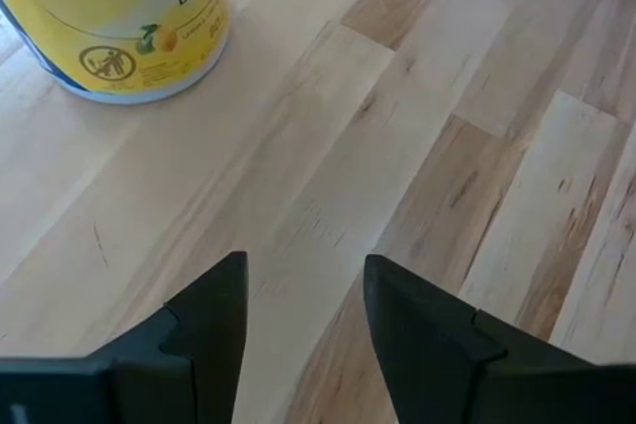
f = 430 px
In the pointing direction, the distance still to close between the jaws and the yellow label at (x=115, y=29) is 9.1 cm.
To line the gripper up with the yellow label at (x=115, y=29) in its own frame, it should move 7.6 cm to the left and 6.3 cm up.
